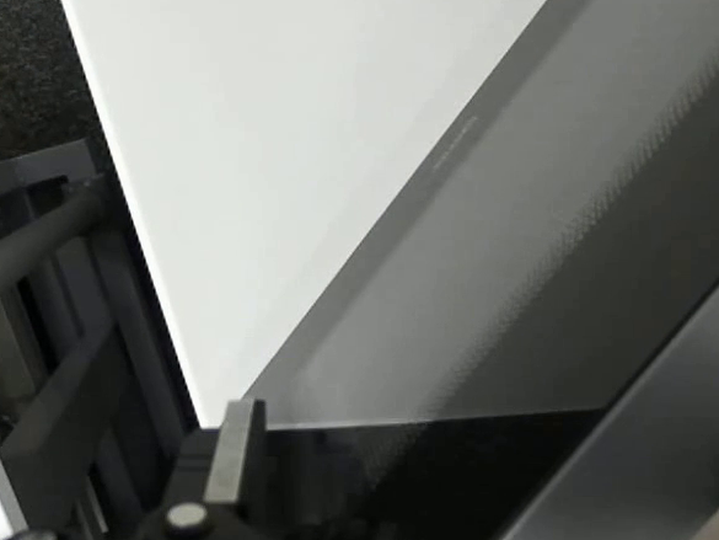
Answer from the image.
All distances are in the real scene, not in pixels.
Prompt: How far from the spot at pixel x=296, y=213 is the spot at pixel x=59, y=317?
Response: 0.900 metres

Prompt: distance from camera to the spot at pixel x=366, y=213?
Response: 0.386 metres

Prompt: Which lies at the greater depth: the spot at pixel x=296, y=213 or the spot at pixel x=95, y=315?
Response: the spot at pixel x=95, y=315

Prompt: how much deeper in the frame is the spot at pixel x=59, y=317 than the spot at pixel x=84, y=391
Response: 0.192 metres

